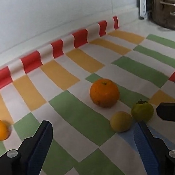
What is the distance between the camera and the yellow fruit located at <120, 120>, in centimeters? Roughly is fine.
18 cm.
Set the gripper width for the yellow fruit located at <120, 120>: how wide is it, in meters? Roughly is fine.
0.03 m.
